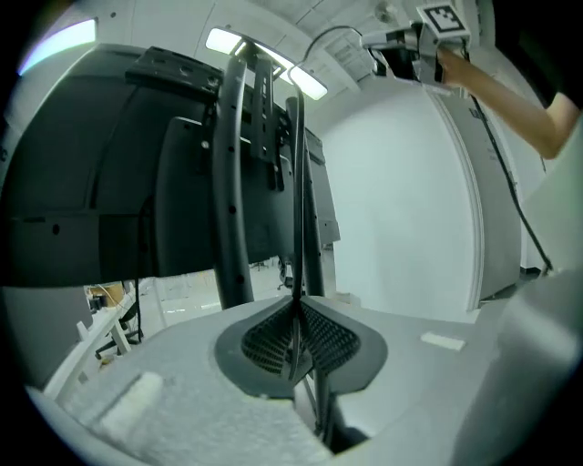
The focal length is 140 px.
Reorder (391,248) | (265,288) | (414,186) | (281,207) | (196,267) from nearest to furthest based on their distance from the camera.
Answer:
(196,267) < (281,207) < (414,186) < (391,248) < (265,288)

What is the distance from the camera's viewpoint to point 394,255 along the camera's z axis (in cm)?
108.3

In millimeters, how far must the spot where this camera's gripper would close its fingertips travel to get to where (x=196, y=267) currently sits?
179

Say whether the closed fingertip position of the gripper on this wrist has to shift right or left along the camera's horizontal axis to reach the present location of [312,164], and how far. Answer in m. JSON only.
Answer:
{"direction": "right", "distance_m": 0.072}

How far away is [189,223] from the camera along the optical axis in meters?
0.20

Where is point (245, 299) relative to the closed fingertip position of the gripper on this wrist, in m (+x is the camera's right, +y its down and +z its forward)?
(-0.069, 0.038, 0.054)

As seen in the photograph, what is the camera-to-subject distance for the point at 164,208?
0.17m

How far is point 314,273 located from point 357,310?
0.814 ft

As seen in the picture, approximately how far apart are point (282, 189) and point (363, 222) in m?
1.22

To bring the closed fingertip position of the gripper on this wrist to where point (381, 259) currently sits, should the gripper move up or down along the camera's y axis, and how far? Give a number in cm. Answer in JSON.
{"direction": "down", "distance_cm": 23.2}

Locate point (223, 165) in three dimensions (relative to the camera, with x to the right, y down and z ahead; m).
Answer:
(-0.094, -0.090, 0.167)

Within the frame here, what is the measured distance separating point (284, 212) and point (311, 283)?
0.19 metres

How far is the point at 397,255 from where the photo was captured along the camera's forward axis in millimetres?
1064

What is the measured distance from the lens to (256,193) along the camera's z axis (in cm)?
30.1

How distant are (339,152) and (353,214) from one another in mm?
779

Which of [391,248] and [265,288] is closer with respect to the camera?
[391,248]

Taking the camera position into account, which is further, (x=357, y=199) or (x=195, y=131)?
(x=357, y=199)

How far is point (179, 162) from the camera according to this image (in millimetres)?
191

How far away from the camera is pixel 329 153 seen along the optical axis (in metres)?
1.59

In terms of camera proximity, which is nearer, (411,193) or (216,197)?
(216,197)

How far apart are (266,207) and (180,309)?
2.42 meters

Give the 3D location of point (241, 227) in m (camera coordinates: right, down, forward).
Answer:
(-0.066, -0.003, 0.174)

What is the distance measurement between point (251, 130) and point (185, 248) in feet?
0.91

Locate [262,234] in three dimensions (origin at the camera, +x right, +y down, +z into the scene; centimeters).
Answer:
(-6.5, 0.9, 30.0)

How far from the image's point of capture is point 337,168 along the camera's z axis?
59.99 inches

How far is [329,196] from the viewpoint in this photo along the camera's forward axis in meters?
0.62

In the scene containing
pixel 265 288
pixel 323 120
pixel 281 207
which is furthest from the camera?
pixel 265 288
